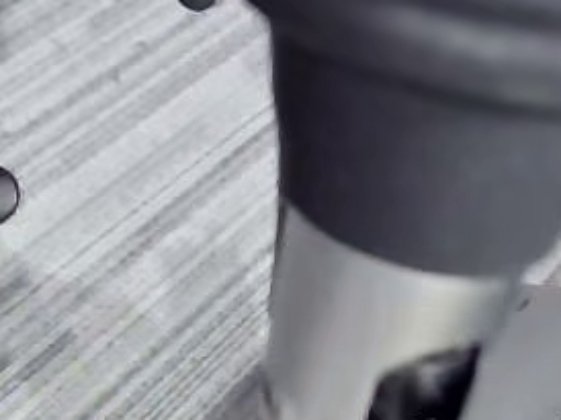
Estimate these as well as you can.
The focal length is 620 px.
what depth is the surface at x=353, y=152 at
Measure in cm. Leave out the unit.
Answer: 6
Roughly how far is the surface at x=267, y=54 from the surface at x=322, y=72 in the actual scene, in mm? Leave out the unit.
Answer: 650
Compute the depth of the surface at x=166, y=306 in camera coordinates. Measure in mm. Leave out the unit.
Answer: 620
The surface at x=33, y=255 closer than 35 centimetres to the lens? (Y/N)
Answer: N.
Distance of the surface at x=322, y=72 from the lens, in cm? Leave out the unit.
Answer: 6
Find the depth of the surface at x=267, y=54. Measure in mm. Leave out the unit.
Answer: 687
